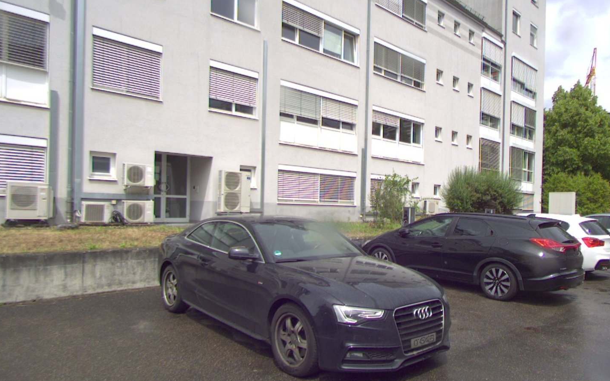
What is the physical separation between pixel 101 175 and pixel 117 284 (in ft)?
20.0

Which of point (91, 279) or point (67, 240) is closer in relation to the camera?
point (91, 279)

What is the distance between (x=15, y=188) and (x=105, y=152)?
95.1 inches

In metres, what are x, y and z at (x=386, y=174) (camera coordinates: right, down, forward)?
(3.88, -0.74, 20.07)

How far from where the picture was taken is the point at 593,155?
122 feet

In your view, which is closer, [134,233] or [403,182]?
[134,233]

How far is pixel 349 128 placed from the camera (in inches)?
736

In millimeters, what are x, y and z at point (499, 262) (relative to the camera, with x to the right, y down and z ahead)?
(3346, 1183, 7060)

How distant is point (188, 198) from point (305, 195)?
439 cm

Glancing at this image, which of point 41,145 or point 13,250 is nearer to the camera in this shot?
point 13,250

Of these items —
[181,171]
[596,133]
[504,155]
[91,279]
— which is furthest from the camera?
[596,133]

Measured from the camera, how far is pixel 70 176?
1160 centimetres

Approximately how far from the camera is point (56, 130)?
11.5m

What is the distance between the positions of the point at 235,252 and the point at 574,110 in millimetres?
43384

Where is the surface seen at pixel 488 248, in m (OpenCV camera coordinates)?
(3.19, 0.97, 7.16)

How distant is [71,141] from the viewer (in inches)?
457

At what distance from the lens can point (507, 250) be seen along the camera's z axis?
22.8ft

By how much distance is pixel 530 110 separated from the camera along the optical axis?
30849 mm

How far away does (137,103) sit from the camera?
12785 mm

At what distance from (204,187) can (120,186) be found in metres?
2.85

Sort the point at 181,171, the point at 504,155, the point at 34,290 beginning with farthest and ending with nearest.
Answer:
the point at 504,155 → the point at 181,171 → the point at 34,290

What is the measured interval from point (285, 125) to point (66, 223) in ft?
27.4

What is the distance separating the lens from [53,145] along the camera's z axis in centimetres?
1140
